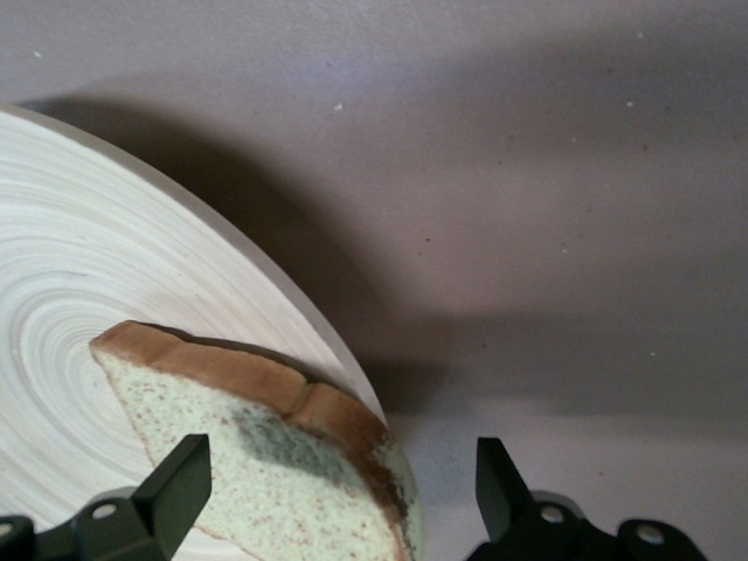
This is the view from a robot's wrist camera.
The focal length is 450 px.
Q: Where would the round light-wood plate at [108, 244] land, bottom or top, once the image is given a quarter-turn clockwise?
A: Top
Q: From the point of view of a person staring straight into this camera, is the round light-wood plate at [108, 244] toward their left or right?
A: Right
